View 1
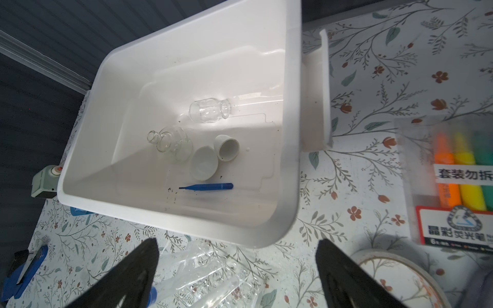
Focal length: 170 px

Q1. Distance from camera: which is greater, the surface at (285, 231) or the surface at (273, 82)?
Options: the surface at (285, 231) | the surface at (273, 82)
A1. the surface at (273, 82)

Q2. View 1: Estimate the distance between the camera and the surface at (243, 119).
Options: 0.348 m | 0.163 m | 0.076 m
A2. 0.348 m

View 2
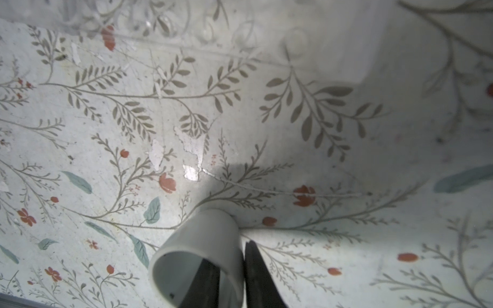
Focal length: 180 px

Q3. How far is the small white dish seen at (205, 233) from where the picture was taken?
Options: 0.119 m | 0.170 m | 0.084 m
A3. 0.084 m

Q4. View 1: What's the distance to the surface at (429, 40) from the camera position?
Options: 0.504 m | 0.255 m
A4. 0.255 m

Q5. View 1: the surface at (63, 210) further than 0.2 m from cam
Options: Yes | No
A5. Yes

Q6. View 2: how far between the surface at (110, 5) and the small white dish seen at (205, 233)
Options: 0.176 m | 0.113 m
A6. 0.113 m

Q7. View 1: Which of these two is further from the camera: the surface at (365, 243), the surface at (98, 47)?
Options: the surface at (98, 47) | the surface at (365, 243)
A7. the surface at (98, 47)

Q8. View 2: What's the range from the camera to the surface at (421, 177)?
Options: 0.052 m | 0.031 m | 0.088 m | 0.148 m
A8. 0.088 m

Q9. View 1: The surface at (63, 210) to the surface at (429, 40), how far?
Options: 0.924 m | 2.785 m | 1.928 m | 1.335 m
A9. 0.924 m

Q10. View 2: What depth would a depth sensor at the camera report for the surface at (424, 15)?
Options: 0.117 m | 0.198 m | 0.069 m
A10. 0.069 m

